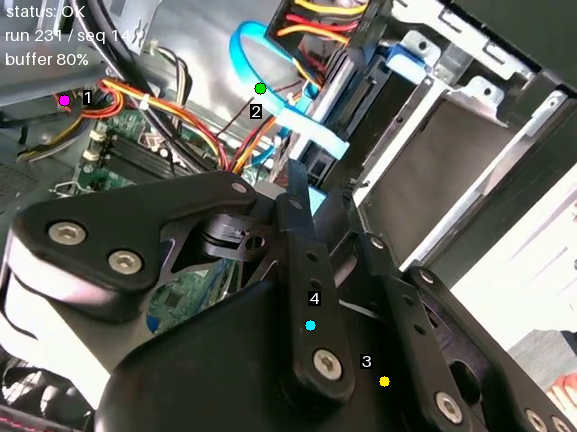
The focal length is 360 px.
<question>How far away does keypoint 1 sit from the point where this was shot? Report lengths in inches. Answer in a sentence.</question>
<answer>I'd estimate 10.4 inches.</answer>
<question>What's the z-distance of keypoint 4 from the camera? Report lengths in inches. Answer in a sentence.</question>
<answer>The camera is 2.8 inches from keypoint 4.</answer>
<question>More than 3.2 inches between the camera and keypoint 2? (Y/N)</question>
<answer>Y</answer>
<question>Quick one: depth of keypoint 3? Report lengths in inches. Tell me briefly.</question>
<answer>2.9 inches, roughly.</answer>
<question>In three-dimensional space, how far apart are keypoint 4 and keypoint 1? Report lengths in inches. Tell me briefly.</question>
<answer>Approximately 11.1 inches.</answer>
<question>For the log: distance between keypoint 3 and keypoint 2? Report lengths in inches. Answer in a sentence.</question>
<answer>I get 4.8 inches.</answer>
